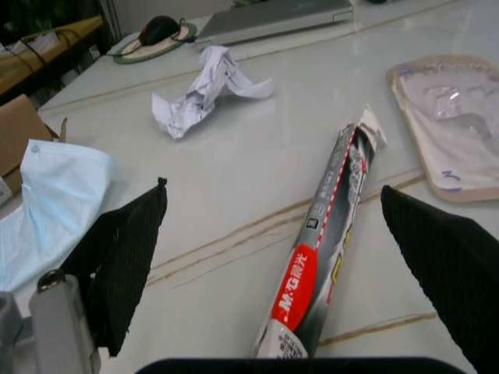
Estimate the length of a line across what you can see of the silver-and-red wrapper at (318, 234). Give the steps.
Actual span ≈ 3.1 cm
Opposite edges: (301, 228), (345, 245)
Span in the image = √((345 − 301)² + (245 − 228)²) = 47 px
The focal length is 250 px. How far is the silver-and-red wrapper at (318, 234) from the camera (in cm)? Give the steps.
Distance from the camera = focal length × actual span / span in the image = 250 × 3.1 / 47 = 16.5 cm
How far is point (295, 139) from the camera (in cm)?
26.9
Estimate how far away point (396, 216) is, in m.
0.108
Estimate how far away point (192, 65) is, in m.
0.474
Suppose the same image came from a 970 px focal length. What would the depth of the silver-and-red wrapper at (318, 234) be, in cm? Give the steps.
Distance from the camera = focal length × actual span / span in the image = 970 × 3.1 / 47 = 64.0 cm
